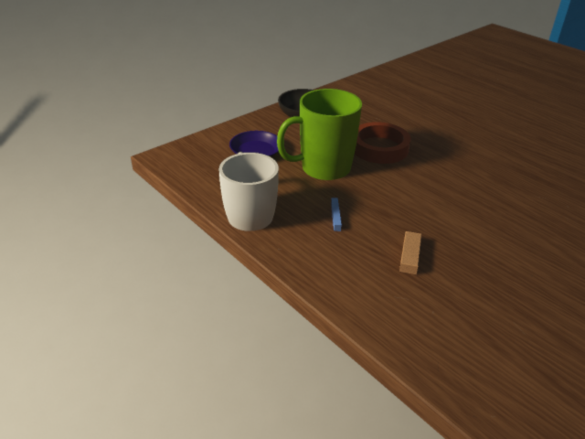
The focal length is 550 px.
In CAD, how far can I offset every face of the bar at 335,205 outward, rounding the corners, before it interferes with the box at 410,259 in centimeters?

8.7 centimeters

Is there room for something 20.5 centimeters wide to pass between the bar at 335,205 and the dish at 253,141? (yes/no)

no

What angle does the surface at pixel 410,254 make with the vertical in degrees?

90 degrees

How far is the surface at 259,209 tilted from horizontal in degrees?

85 degrees

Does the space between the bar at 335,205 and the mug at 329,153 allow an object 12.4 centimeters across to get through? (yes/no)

no

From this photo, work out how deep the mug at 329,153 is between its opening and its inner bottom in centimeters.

11.2 centimeters

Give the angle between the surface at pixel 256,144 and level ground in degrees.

1 degree

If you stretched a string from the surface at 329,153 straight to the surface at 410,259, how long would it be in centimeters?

22.0 centimeters

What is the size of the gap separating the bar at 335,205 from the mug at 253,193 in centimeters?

8.2 centimeters

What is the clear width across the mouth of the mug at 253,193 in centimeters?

7.1 centimeters

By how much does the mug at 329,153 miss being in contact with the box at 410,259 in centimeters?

16.5 centimeters

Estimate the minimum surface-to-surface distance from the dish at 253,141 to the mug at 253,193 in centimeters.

6.8 centimeters

